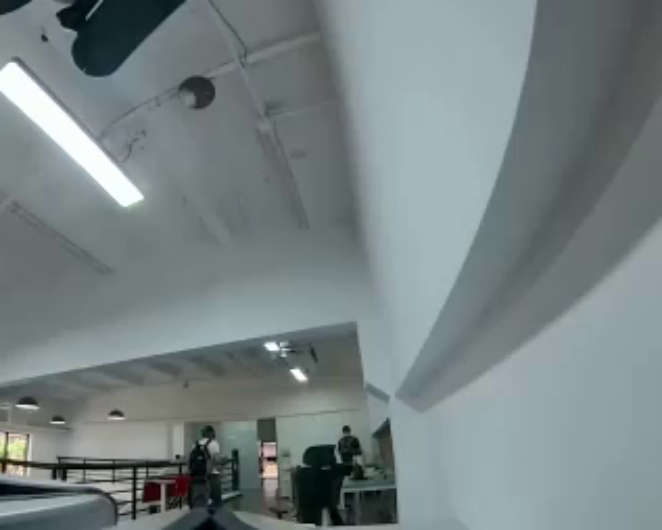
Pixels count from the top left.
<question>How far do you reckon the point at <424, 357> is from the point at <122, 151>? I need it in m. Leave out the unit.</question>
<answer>2.46</answer>
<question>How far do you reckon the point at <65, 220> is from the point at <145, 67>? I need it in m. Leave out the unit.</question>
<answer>1.90</answer>
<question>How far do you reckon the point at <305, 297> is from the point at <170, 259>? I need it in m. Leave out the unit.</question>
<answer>1.61</answer>
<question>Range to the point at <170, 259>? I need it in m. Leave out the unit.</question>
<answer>3.19</answer>
